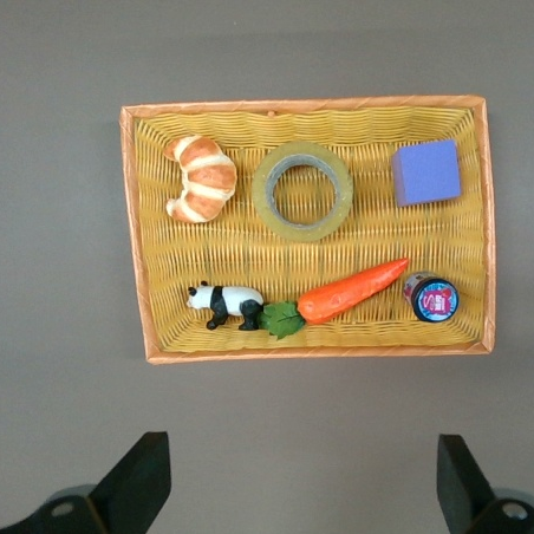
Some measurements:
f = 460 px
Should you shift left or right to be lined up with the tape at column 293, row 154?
left
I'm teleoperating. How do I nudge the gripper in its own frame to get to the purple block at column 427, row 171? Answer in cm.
right: 11.1 cm / up: 15.8 cm / forward: 33.9 cm
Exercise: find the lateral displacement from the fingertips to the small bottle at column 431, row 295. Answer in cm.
right: 11.4 cm
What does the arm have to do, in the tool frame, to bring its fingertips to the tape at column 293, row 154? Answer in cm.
left: 3.3 cm / up: 17.9 cm / forward: 35.3 cm
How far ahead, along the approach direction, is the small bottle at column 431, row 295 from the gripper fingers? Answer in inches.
12.6 in
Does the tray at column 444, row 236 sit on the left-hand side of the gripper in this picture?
nope
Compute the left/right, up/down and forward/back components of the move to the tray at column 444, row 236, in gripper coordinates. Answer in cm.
right: 14.6 cm / up: 9.0 cm / forward: 40.0 cm
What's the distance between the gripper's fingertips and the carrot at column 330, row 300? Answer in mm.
373 mm
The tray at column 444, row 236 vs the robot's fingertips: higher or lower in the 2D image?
higher
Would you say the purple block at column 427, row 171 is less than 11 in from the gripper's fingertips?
nope
